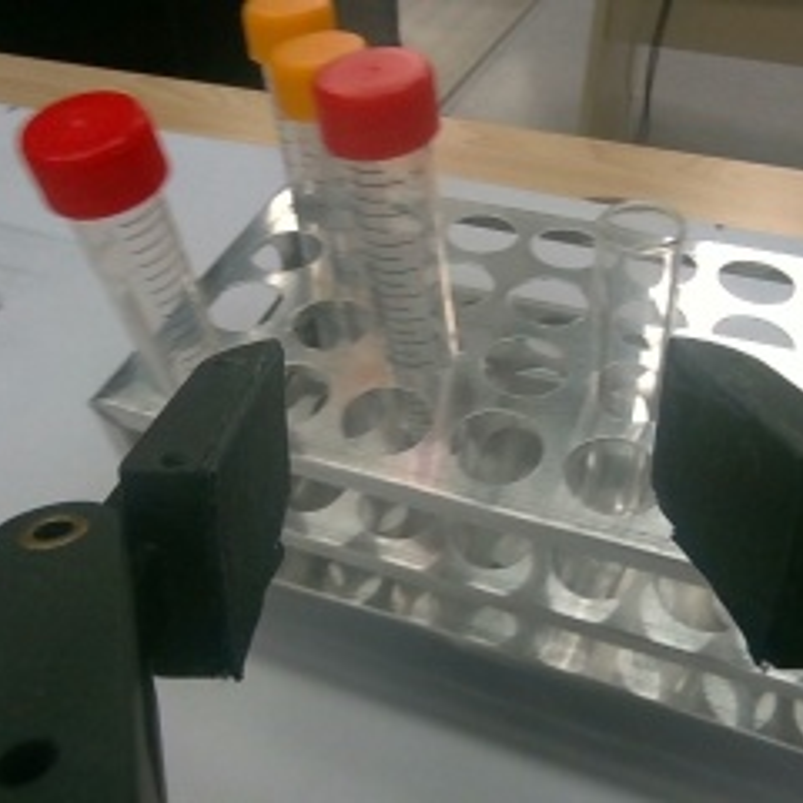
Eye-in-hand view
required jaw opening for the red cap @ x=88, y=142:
20 millimeters
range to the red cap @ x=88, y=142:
111 millimeters
